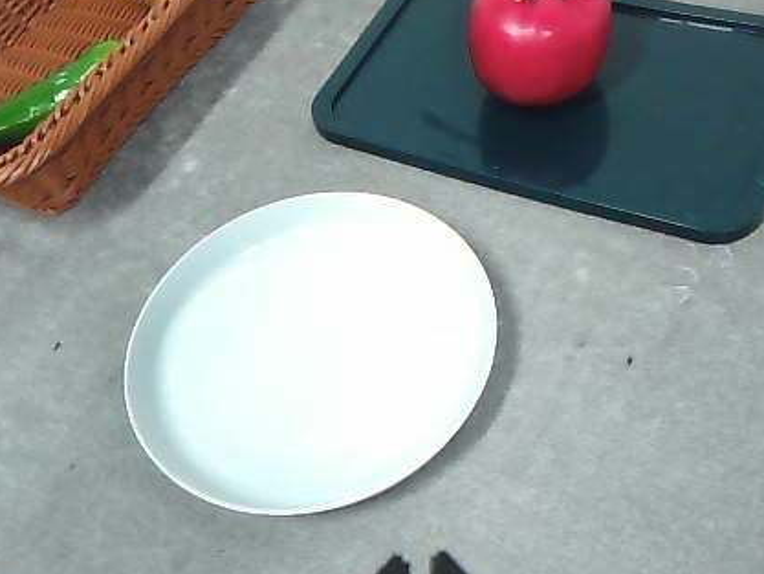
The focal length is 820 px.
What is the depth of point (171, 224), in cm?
48.1
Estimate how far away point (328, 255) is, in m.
0.444
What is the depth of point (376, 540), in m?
0.363
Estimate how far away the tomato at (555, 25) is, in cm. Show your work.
Real size ≈ 7.5 cm
Endpoints: (468, 25), (611, 25)
Size in pixels = 611 - 468 = 143 px
Depth = focal length · real size / size in pixels = 820 · 7.5 / 143 = 43.0 cm
